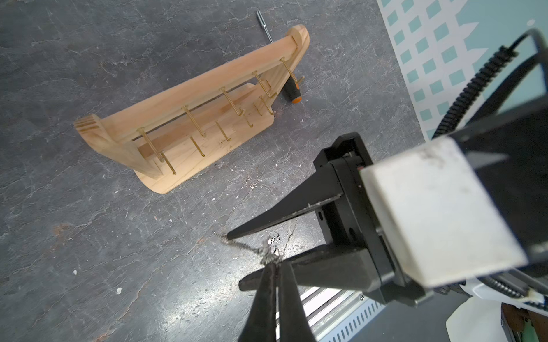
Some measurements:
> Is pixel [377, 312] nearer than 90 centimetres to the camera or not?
yes
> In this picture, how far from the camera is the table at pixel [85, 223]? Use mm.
278 millimetres
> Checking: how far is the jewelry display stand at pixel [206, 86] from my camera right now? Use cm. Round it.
18 centimetres
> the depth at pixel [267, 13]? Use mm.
425 millimetres
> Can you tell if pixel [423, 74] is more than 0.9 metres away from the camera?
no
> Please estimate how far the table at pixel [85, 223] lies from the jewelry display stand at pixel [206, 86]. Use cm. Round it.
27 centimetres
